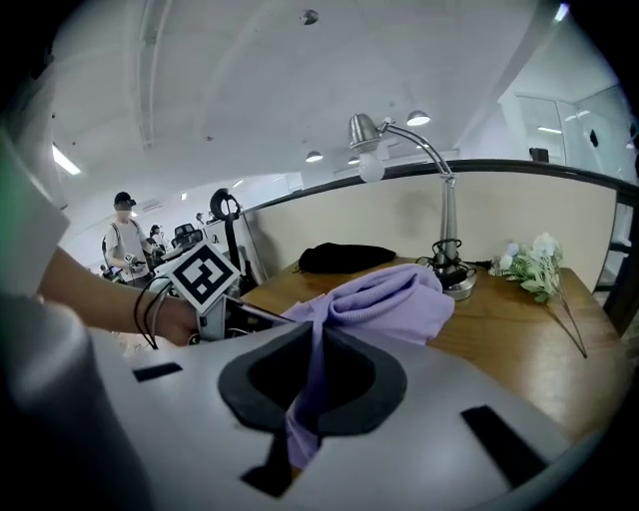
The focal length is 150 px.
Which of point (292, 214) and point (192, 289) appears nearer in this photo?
point (192, 289)

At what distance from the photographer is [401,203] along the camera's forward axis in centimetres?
40.4

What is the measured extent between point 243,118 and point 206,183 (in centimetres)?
200.0

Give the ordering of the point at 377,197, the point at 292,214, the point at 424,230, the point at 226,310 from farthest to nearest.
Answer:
1. the point at 292,214
2. the point at 377,197
3. the point at 424,230
4. the point at 226,310

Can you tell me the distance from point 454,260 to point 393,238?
0.216m

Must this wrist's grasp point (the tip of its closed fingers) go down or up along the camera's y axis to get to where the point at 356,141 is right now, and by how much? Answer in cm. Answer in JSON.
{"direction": "up", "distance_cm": 24.4}

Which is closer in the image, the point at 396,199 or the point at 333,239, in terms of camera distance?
the point at 396,199

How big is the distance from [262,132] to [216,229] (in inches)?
122.31

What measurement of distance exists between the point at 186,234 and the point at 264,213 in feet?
6.575

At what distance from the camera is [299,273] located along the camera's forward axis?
1.748ft

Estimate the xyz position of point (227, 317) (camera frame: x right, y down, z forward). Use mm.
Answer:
(-109, 81, 154)

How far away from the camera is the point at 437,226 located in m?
0.360

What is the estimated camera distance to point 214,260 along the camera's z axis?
0.155 meters

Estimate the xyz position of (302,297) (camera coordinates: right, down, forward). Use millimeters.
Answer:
(-47, 132, 399)

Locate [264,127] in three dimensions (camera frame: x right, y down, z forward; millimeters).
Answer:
(-1368, -3059, 3011)

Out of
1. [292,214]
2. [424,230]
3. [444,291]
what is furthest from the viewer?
[292,214]

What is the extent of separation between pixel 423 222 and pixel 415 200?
0.223ft

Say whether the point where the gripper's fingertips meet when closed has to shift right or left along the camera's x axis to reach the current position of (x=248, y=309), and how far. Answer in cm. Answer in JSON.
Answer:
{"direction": "left", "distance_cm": 8.0}

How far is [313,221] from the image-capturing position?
2.121 ft

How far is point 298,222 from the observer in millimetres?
707

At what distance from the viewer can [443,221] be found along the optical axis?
10.25 inches

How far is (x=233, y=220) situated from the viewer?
2.167 feet

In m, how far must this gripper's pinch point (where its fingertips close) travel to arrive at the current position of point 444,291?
0.305

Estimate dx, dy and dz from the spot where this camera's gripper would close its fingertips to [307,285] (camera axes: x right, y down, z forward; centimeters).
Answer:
(-3.0, 5.7, 34.4)

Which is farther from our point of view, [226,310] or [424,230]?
[424,230]

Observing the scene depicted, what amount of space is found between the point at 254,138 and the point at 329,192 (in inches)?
162.19

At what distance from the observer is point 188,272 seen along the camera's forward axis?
134 millimetres
